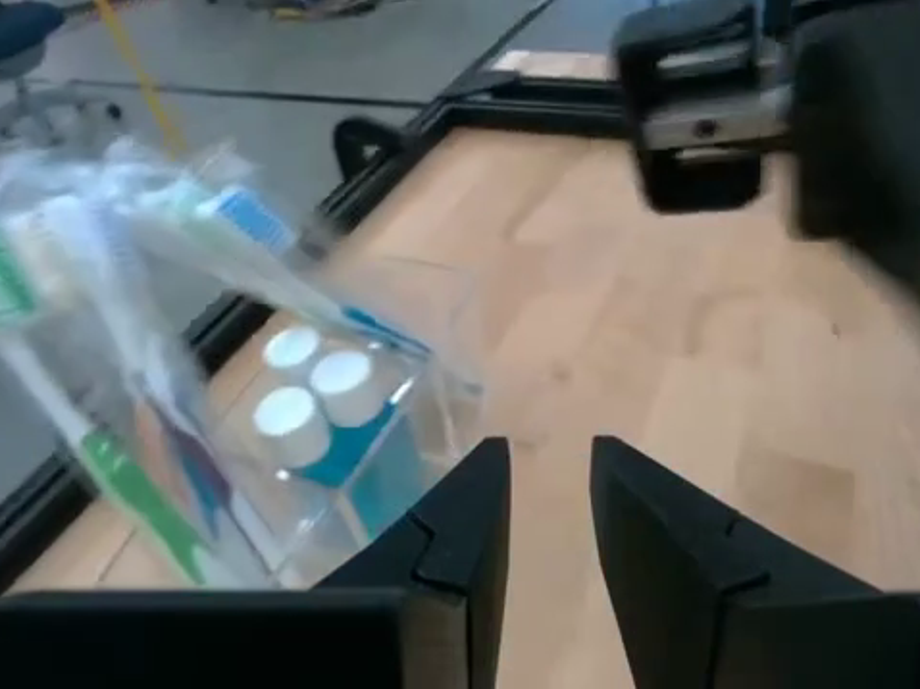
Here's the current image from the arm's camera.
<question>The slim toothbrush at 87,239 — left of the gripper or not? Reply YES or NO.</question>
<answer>YES</answer>
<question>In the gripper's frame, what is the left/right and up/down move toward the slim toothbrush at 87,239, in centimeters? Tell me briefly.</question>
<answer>Move 12.0 centimeters to the left and 2.6 centimeters up.</answer>
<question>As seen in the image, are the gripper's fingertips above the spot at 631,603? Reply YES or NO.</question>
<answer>YES.</answer>
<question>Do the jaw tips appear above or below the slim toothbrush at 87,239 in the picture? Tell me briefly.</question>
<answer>The jaw tips appear below the slim toothbrush at 87,239 in the picture.</answer>
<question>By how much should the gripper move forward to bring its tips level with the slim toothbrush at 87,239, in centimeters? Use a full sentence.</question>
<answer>The approach depth from the fingertips to the slim toothbrush at 87,239 is about 7.2 centimeters.</answer>
